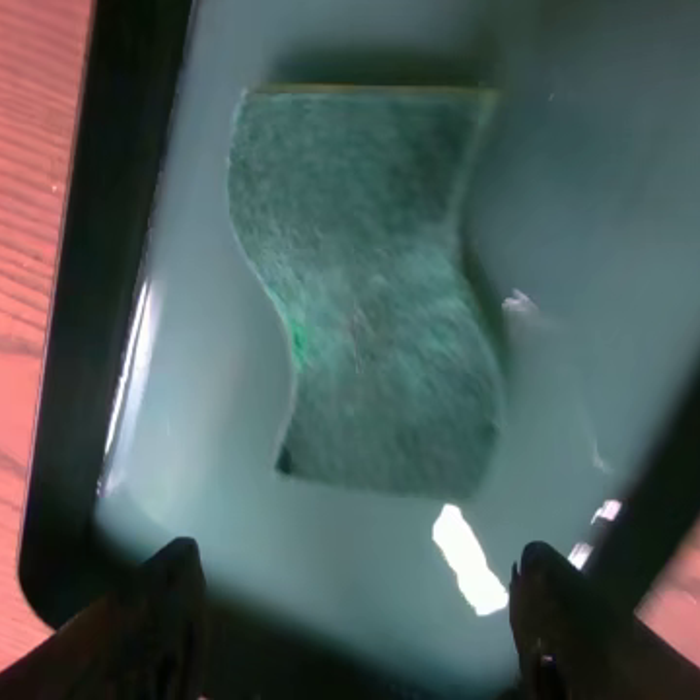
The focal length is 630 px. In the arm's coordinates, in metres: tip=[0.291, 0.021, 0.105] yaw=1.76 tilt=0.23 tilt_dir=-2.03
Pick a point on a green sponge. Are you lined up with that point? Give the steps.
Green sponge: at (374, 290)
Going straight down, the gripper lands at: (413, 374)
Error right in the image ≈ -0.012 m
Error up in the image ≈ 0.023 m
Image right, in the arm's axes = (cos(yaw), sin(yaw)) = (cos(1.76), sin(1.76)) = (-0.188, 0.982)
Image up, in the arm's axes = (-sin(yaw), cos(yaw)) = (-0.982, -0.188)
Move = error right × image right + error up × image up = -0.012 × (-0.188, 0.982) + 0.023 × (-0.982, -0.188) = (-0.020, -0.016) m
Goal = tip + move = (0.291, 0.021) + (-0.020, -0.016) = (0.271, 0.005) m
Length of the move = √((-0.020)² + (-0.016)²) = 0.026 m
Lined up (within 0.02 m)? 0.026 ≥ 0.02, so no
